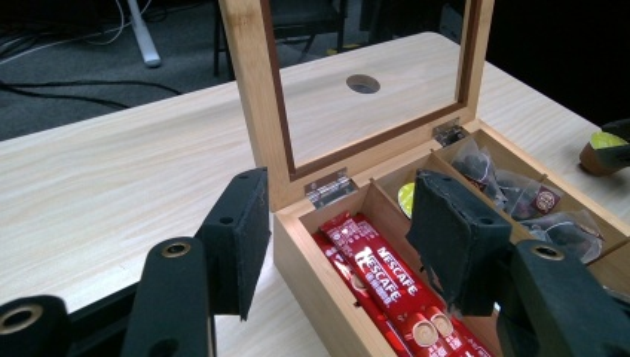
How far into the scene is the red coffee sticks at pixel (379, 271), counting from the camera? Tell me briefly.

It's roughly 219 mm from the lens.

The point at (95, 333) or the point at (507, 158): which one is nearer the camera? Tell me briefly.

The point at (95, 333), it seems.

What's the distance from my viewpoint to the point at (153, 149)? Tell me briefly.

346 mm.

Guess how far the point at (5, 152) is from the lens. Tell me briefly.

Roughly 323 mm from the viewpoint.

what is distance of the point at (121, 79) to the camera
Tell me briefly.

Roughly 1442 mm from the viewpoint.

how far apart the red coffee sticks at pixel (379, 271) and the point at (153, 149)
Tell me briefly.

Straight line: 269 mm.

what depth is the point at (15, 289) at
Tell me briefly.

The point at (15, 289) sits about 241 mm away.

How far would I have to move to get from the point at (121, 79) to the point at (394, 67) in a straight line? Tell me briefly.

About 1555 mm, straight-line.

